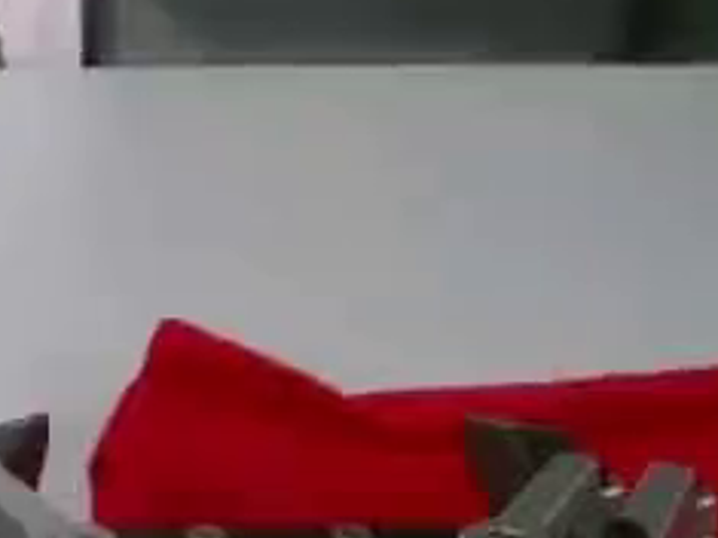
Is the surface at (x=334, y=218) or the surface at (x=413, y=438) the nearer one?
Answer:
the surface at (x=413, y=438)
Tell me the distance between the camera and the surface at (x=242, y=304). [cm] A rough figure will do. Say it as you would aloud.
Answer:
thirty-nine centimetres
Guess how far the surface at (x=282, y=10) is from the lens. [cm] A rough figure will do. Say it as you would aloud.
Answer:
one hundred sixty-five centimetres
Quick one: the surface at (x=123, y=417) nearer the lens than the surface at (x=374, y=255)?
Answer:
yes
